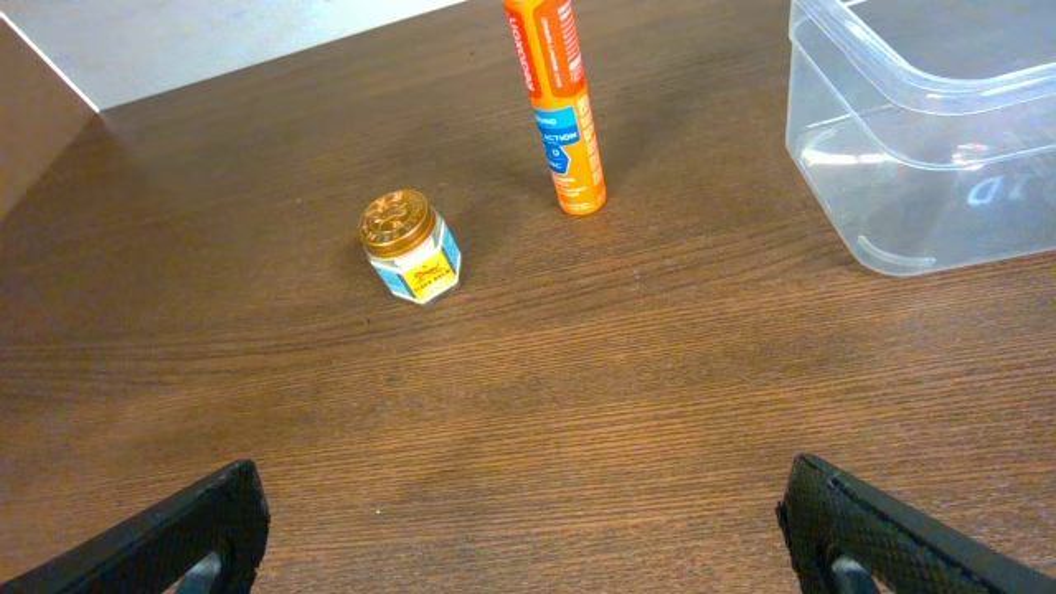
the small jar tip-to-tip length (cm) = 6
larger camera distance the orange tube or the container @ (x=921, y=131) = orange tube
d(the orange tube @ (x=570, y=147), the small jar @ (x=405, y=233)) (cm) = 9
